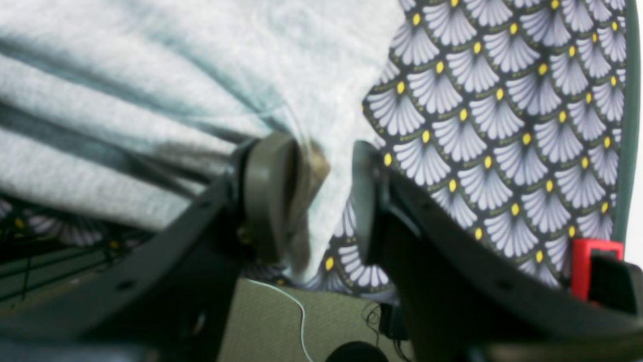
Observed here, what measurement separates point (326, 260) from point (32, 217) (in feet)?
0.40

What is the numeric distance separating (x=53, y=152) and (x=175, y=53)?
6.1 centimetres

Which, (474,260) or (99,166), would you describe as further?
(99,166)

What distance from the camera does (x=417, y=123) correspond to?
0.485 ft

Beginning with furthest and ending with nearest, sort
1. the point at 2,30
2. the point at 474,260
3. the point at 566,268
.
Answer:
1. the point at 566,268
2. the point at 2,30
3. the point at 474,260

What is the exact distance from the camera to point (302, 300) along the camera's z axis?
78.8 centimetres

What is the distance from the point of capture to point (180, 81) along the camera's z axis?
119 millimetres

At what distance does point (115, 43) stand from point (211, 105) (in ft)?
0.15

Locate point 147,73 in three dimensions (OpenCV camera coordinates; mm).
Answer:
(-69, -42, 116)

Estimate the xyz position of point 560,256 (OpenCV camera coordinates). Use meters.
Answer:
(0.129, 0.041, 0.160)

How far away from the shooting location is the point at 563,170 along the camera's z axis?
164 millimetres

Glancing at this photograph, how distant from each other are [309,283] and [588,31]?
0.709 feet

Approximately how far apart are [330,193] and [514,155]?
105 mm

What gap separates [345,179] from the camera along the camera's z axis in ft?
0.42

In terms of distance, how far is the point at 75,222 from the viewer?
0.383 feet

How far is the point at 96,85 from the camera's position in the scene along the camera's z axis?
0.11 metres

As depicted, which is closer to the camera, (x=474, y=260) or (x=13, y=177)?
(x=474, y=260)

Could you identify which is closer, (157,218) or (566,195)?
(157,218)

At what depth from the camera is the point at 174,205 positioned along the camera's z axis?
110mm

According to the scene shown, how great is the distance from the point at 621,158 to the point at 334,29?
184mm

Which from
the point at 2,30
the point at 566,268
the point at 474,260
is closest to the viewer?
the point at 474,260

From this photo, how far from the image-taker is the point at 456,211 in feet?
0.49

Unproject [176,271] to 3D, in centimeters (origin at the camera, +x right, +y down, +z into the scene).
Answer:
(-3.0, 1.9, 6.1)
